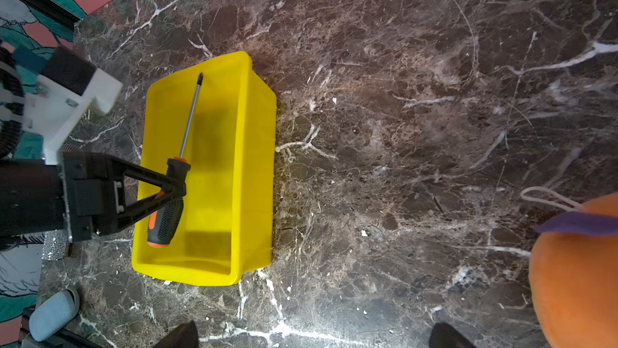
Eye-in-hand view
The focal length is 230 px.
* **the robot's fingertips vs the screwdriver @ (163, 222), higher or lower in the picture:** lower
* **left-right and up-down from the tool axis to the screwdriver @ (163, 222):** left 16.0cm and down 4.6cm
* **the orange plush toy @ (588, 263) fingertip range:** 15.6cm
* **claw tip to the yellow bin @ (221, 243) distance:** 26.8cm
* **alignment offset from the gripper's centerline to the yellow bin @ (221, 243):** left 12.5cm and down 11.0cm
